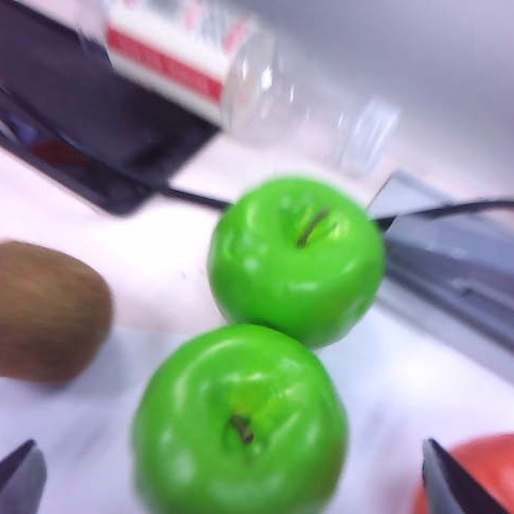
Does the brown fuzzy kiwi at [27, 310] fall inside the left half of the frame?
yes

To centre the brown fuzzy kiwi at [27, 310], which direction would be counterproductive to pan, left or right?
right

